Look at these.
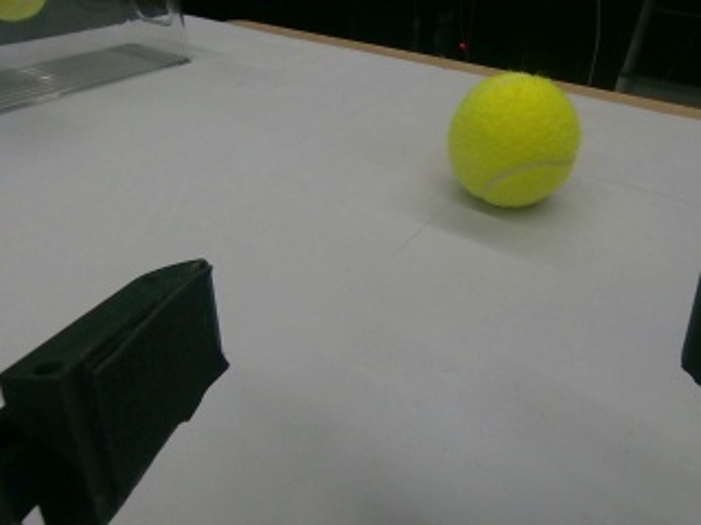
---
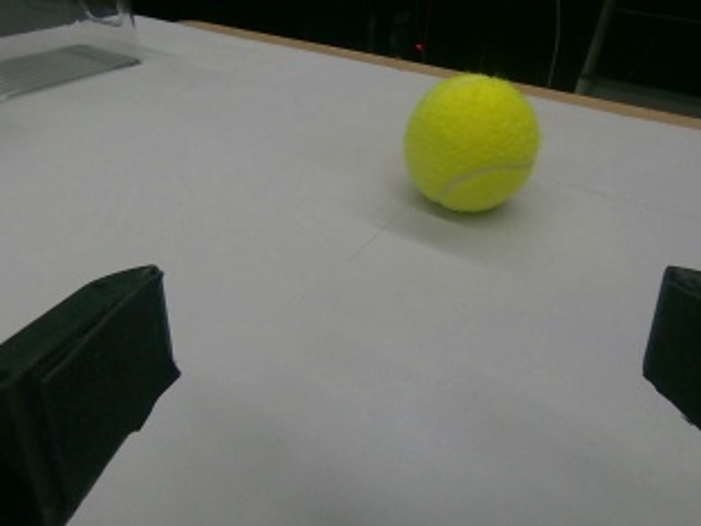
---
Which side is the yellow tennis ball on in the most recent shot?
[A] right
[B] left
[A]
